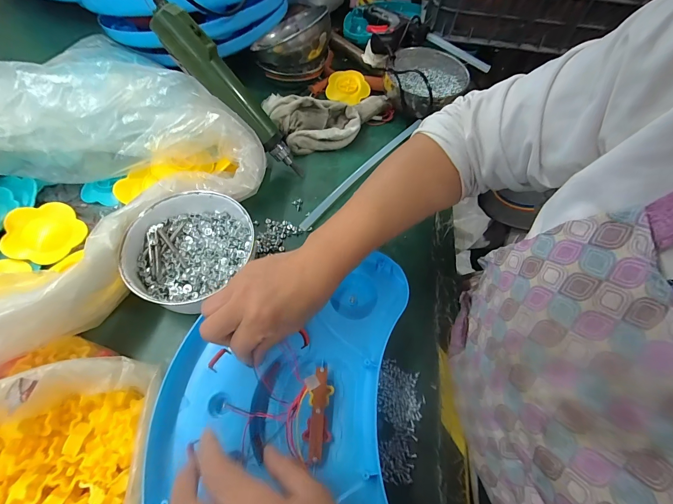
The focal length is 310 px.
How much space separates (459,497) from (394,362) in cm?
13.0

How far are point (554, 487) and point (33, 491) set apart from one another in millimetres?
368

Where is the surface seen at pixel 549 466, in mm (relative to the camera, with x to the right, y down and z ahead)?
(127, 128, 186)

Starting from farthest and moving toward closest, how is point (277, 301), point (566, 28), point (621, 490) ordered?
1. point (566, 28)
2. point (277, 301)
3. point (621, 490)

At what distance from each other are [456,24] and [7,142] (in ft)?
2.238

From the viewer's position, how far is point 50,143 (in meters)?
0.375

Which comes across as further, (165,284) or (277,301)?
(165,284)

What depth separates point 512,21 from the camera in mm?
518

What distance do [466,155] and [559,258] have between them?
13.8cm

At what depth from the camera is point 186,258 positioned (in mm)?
378

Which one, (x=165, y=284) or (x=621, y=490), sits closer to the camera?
(x=621, y=490)

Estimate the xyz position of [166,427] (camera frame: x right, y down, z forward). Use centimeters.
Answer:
(-15.1, 15.6, 27.8)

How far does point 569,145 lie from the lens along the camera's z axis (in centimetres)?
22.5

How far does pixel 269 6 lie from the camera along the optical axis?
494 millimetres

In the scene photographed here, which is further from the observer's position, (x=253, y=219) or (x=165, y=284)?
(x=253, y=219)

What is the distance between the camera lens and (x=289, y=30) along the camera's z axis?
54.8cm

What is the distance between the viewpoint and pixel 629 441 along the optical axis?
16.1 centimetres

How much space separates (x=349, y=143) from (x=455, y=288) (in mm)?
276

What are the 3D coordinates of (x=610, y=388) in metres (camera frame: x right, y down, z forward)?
(0.152, 0.076, 0.172)

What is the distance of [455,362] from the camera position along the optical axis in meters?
0.327

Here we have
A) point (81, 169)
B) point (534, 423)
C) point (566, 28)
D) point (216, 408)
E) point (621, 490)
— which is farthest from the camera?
point (566, 28)

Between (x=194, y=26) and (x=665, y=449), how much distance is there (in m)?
0.510

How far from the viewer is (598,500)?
16.3 centimetres
